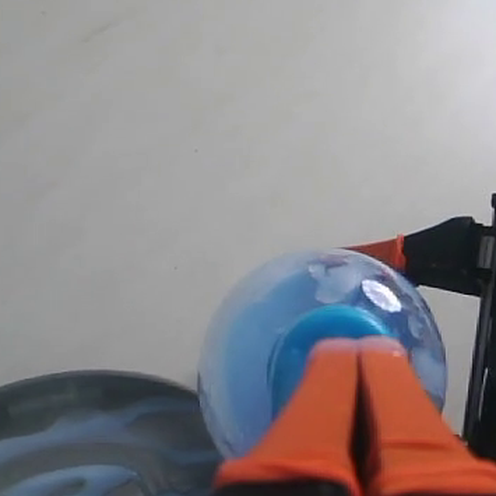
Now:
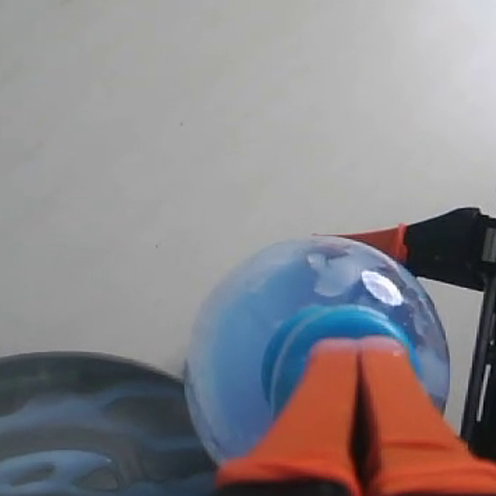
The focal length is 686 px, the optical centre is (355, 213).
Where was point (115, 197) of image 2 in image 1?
[134, 223]
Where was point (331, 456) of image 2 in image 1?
on the gripper
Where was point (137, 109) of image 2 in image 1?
[153, 139]
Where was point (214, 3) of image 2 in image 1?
[223, 35]
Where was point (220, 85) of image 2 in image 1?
[230, 112]
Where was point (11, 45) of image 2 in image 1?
[34, 84]
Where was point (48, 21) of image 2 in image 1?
[67, 60]
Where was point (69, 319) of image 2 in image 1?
[94, 340]
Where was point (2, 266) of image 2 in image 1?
[30, 292]
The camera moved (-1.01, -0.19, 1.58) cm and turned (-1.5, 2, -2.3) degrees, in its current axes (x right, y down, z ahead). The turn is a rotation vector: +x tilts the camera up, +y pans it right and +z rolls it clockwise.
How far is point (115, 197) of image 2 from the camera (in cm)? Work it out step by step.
Same point in image 1: (134, 223)
Lens distortion: small
Corrected for the turn = (134, 223) rotated by (1.5, -2, 2.3) degrees = (107, 196)
Disparity in x = 107 − 115 = -8 px, too small to triangulate
Depth ≈ 39.1 cm
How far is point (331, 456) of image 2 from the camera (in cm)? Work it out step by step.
Same point in image 1: it moves with the camera, so can't triangulate
Depth ≈ 8.1 cm
